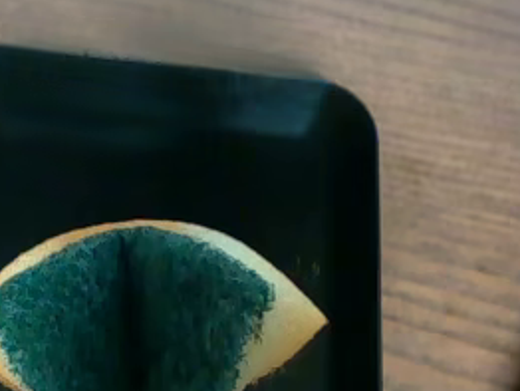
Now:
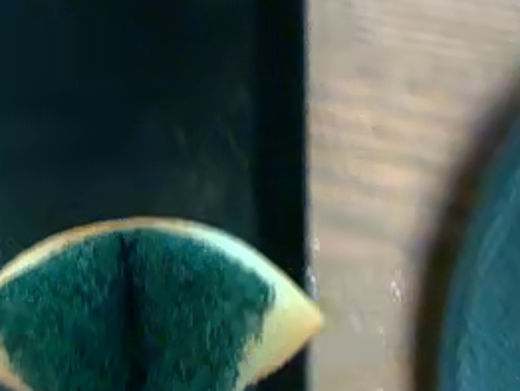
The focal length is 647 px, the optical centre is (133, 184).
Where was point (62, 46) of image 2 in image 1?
[150, 212]
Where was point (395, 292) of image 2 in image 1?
out of view
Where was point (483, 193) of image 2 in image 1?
out of view
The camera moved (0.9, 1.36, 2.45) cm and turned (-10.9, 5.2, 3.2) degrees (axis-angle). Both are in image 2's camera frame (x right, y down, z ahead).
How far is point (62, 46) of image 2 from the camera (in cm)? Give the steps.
In image 1: (150, 212)
Lens distortion: small
Corrected for the turn = (150, 212) rotated by (10.9, -5.2, -3.2) degrees = (89, 89)
Shift in y = 89 - 46 = 43 px
Pixels from centre = 89 - 184 = -95 px
Depth = (focal length · move down - pixels from centre · move ahead) / shift = (647 · 1.36 - (-95) · 2.45) / 43 = (879.92 - (-232.75)) / 43 = 1112.67 / 43 = 25.9 cm
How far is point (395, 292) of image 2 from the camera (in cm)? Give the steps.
In image 1: out of view, so can't triangulate
Depth by eye ≈ 24.6 cm
